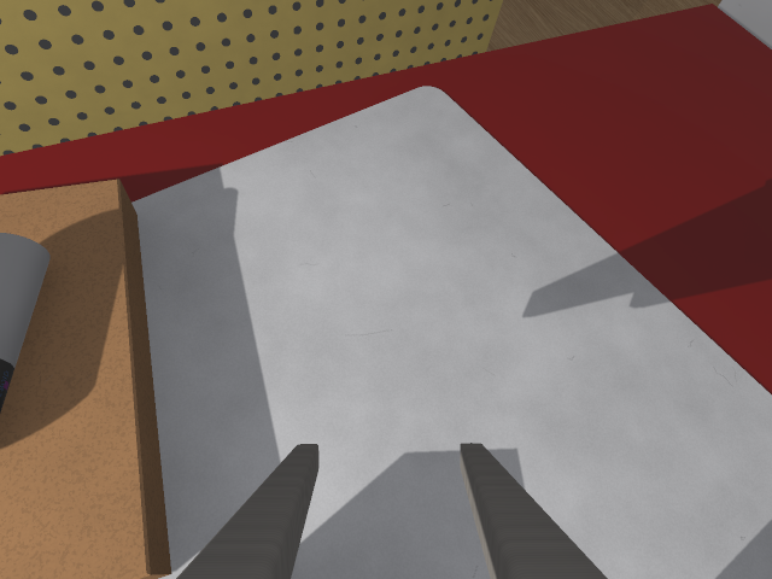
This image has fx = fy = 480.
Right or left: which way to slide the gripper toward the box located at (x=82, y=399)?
left
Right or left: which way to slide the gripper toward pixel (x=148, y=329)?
left
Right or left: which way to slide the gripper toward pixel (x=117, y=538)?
left
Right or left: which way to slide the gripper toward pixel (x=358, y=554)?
left
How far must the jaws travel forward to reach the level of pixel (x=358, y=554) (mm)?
38
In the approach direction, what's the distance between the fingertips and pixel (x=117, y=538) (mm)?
12
